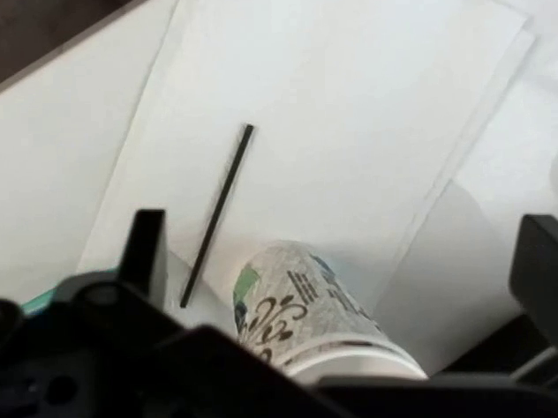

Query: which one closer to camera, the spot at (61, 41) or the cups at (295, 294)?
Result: the cups at (295, 294)
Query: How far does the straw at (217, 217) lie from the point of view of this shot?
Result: 37.0 centimetres
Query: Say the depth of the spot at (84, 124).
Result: 33.3 centimetres
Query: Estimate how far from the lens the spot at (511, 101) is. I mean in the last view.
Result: 38.5 centimetres
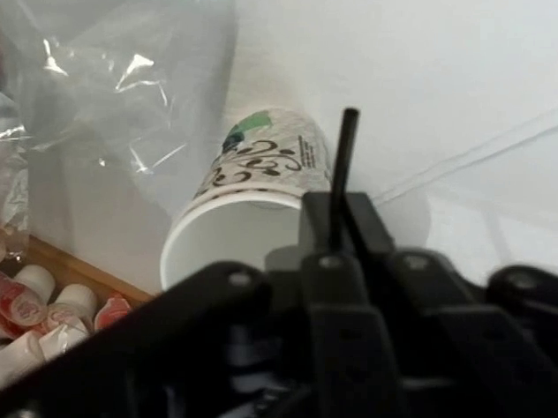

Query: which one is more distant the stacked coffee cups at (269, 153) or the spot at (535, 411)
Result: the stacked coffee cups at (269, 153)
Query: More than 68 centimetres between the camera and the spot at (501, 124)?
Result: no
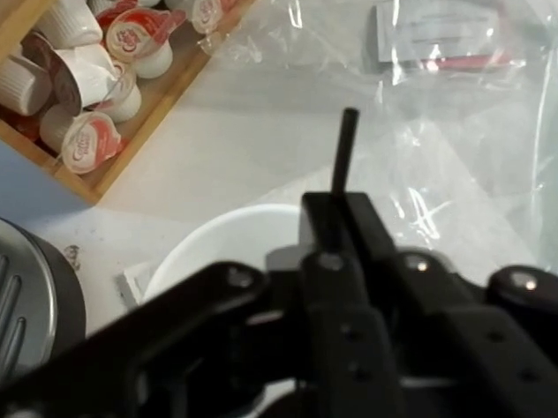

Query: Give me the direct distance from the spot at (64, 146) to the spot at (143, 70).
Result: 6.7 centimetres
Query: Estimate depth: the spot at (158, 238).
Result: 35.1 centimetres
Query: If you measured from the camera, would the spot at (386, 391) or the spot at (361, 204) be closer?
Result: the spot at (386, 391)
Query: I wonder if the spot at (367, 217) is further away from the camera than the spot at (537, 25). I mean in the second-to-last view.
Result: no
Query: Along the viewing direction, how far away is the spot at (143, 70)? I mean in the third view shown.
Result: 35.7 centimetres
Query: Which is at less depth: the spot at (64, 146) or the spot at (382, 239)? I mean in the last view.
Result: the spot at (382, 239)
